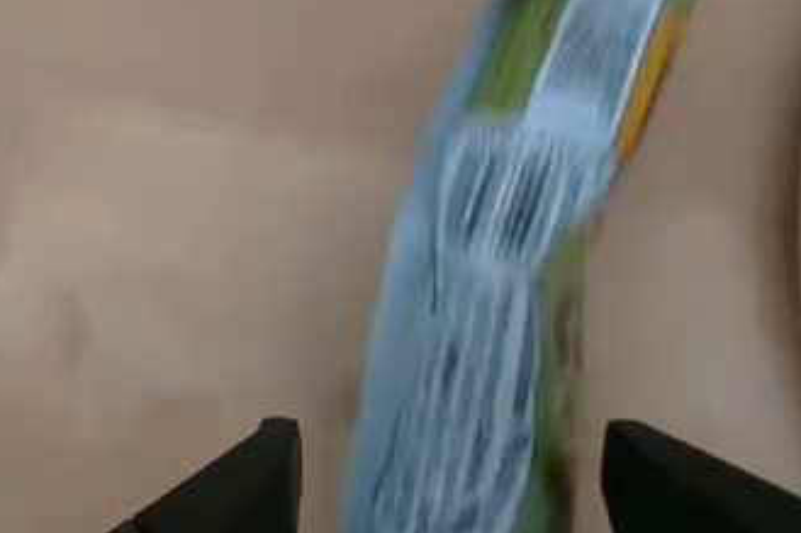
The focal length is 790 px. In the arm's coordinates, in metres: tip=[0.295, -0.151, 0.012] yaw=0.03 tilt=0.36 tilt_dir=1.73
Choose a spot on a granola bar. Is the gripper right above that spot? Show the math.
Granola bar: at (485, 337)
Going straight down, the gripper lands at: (452, 448)
Error right in the picture ≈ 0.003 m
Error up in the picture ≈ 0.016 m
Picture right, in the arm's axes = (cos(yaw), sin(yaw)) = (cos(0.03), sin(0.03)) = (1.000, 0.030)
Picture up, in the arm's axes = (-sin(yaw), cos(yaw)) = (-0.030, 1.000)
Move = error right × picture right + error up × picture up = 0.003 × (1.000, 0.030) + 0.016 × (-0.030, 1.000) = (0.003, 0.016) m
New position = tip + move = (0.295, -0.151) + (0.003, 0.016) = (0.298, -0.135) m
Length of the move = √(0.003² + 0.016²) = 0.016 m
Lined up (within 0.02 m)? 0.016 < 0.02, so yes
